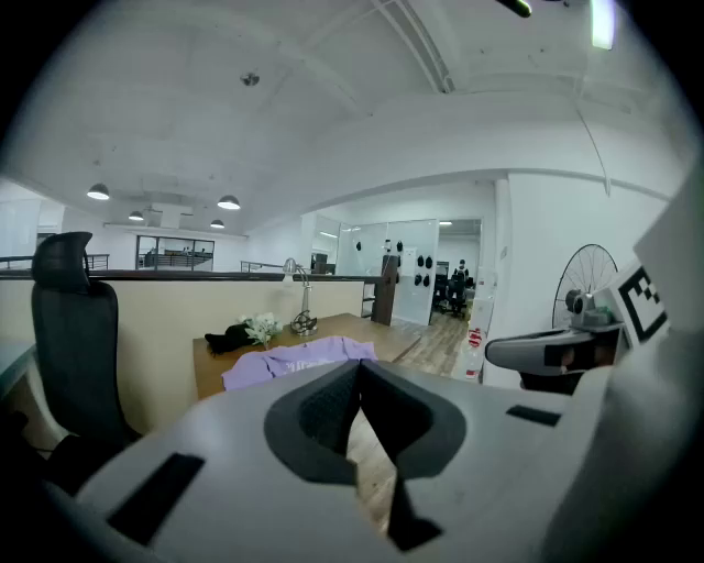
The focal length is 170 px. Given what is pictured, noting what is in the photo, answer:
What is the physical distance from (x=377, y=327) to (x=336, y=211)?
155.24 inches

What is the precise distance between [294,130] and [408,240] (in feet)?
10.61

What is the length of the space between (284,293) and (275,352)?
0.40m

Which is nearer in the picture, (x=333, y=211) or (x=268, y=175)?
(x=268, y=175)

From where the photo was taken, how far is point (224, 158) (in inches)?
94.94

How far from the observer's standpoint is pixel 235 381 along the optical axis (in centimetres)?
36.5

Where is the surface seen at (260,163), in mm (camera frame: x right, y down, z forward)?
(-2016, -2454, 2783)

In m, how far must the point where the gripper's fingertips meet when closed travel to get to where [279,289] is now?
0.85

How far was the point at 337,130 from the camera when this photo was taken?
7.730 ft

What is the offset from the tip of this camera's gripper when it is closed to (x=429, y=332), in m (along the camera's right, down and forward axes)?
(1.431, 0.988, 2.902)

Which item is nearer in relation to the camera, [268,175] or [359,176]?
[359,176]

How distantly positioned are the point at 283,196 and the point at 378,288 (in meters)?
3.15

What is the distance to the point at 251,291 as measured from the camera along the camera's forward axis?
2.386 feet

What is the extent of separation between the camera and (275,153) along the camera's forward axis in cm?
261.9

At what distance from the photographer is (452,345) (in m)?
2.41

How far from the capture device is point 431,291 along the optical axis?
135.28 inches

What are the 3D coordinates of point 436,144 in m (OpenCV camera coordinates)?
(0.872, -1.474, 1.405)

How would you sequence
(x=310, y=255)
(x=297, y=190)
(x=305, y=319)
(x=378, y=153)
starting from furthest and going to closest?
1. (x=310, y=255)
2. (x=297, y=190)
3. (x=378, y=153)
4. (x=305, y=319)

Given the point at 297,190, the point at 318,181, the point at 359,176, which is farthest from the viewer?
the point at 297,190

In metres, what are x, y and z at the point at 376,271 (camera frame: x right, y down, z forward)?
(0.541, -0.222, 4.277)

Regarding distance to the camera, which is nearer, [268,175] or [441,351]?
[441,351]

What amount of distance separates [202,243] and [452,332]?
25.530ft

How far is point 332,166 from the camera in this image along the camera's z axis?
2427 mm

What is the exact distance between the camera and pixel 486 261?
2704mm

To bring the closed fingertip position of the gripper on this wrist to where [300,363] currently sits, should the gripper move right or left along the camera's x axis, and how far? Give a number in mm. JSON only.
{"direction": "left", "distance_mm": 193}

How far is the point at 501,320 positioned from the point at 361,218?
4072 millimetres

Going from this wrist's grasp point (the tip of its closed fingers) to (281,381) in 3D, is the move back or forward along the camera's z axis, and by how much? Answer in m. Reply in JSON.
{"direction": "back", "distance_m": 0.037}
